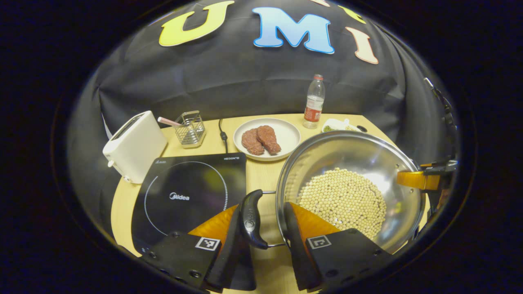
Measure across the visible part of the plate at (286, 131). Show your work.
Actual span ≈ 22.0 cm
Opposite edges: (233, 139), (300, 139)
Span in the image = 300 - 233 = 67 px
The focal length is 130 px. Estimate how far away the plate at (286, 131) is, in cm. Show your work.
Depth = focal length * actual span / span in the image = 130 * 22.0 / 67 = 42.7 cm
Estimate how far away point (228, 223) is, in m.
0.098
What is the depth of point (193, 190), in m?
0.233
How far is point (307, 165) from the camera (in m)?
0.214
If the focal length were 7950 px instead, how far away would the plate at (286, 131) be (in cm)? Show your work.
Depth = focal length * actual span / span in the image = 7950 * 22.0 / 67 = 2610.4 cm
